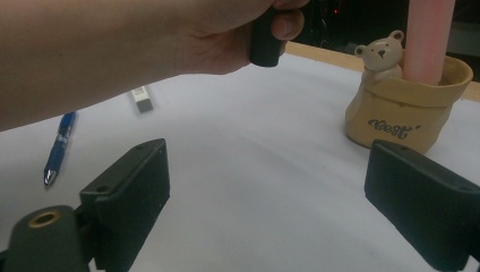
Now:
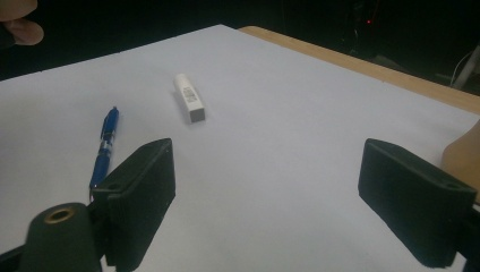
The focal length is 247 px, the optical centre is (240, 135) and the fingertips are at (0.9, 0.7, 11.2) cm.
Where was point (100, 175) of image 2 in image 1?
[54, 161]
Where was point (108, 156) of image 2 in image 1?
[62, 147]
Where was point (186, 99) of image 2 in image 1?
[133, 92]
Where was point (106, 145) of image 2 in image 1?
[61, 138]
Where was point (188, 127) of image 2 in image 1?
[138, 117]
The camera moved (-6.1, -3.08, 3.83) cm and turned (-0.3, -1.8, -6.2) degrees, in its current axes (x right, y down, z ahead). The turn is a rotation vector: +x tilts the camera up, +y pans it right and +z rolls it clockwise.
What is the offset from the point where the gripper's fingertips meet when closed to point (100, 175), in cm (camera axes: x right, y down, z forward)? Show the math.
Same point in image 1: (54, 161)
Lens distortion: small
Corrected for the turn = (54, 161) rotated by (0.3, 1.8, 6.2) degrees = (64, 140)
Disparity in x = 64 − 100 = -36 px
Pixels from centre = 64 − 240 = -176 px
Depth = (focal length × move right − pixels from centre × move ahead) ÷ disparity = (247 × (-6.1) − (-176) × 3.83) ÷ (-36) = (-1506.7 − (-674.08)) ÷ (-36) = -832.62 ÷ (-36) = 23.1 cm
Right of the camera ≈ -13.2 cm
Down from the camera ≈ 3.7 cm
From the fingertips = (right, down, depth) − fingertips = (-13.2, 3.7, 23.1) − (0.9, 0.7, 11.2) = (-14.1, 3.0, 11.9) cm
Between the fingers? no
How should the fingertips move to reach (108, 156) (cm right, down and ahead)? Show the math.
Same point in image 1: (62, 147)
Lens distortion: small
Corrected for the turn = (62, 147) rotated by (0.3, 1.8, 6.2) degrees = (73, 127)
Disparity in x = 73 − 108 = -35 px
Pixels from centre = 73 − 240 = -167 px
Depth = (focal length × move right − pixels from centre × move ahead) ÷ disparity = (247 × (-6.1) − (-167) × 3.83) ÷ (-35) = (-1506.7 − (-639.61)) ÷ (-35) = -867.09 ÷ (-35) = 24.8 cm
Right of the camera = (x − centre x) × depth ÷ focal length = (108 − 240) × 24.8 ÷ 247 = -13.3 cm
Down from the camera = (y − centre y) × depth ÷ focal length = (156 − 135) × 24.8 ÷ 247 = 2.1 cm
From the fingertips = (right, down, depth) − fingertips = (-13.3, 2.1, 24.8) − (0.9, 0.7, 11.2) = (-14.2, 1.4, 13.6) cm
Between the fingers? no
